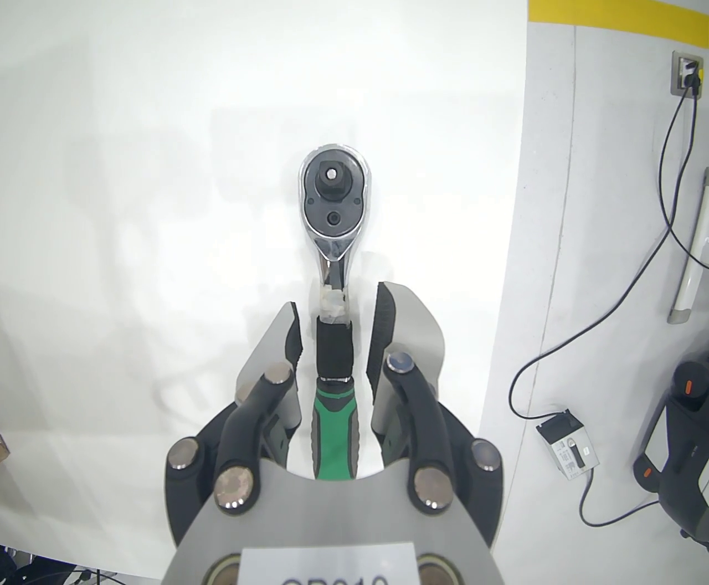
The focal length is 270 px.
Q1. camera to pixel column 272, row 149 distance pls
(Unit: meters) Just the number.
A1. 0.130

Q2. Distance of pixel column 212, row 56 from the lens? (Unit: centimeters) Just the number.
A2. 11.6

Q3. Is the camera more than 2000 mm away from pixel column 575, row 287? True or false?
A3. false

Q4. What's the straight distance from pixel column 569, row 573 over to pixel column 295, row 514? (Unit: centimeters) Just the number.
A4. 213.2

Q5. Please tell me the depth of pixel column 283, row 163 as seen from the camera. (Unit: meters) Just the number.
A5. 0.132

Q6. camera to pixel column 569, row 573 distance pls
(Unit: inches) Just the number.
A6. 47.4

